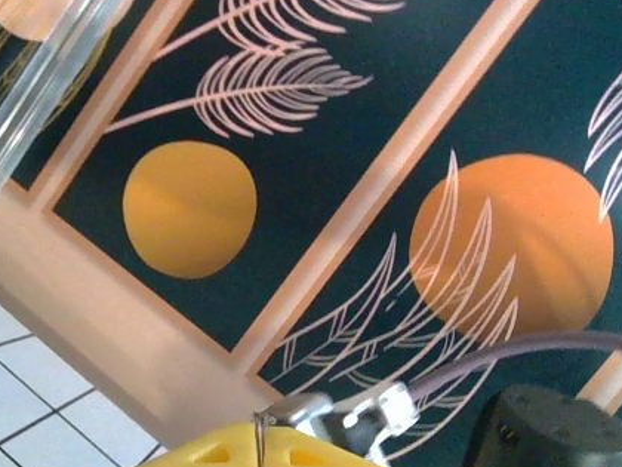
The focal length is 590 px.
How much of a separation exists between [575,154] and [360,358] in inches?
13.53

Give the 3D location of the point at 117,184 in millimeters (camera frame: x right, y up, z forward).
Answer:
(-255, 65, 752)

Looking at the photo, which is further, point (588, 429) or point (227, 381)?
point (227, 381)

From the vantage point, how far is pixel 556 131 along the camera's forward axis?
71.0cm

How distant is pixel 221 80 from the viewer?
0.741 meters

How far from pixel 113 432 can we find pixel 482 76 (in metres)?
0.584

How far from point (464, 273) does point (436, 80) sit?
0.760 ft

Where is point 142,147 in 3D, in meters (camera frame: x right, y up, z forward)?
(-0.220, 0.112, 0.749)

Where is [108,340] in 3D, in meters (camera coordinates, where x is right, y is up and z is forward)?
(-0.268, -0.142, 0.752)

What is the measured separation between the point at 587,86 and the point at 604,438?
53.3 cm

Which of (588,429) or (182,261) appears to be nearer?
(588,429)

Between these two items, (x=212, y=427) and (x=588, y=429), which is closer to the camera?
(x=588, y=429)

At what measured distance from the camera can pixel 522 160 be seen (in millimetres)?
713

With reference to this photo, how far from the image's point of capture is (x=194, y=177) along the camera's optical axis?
2.439 feet

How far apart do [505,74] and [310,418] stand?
1.869ft

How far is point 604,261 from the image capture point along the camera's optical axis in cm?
70.7

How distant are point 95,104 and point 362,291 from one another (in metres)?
0.424

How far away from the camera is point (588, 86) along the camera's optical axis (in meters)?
0.707

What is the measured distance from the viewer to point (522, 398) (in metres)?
0.301

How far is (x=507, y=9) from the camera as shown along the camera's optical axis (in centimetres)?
71.3

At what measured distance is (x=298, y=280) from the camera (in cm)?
73.4
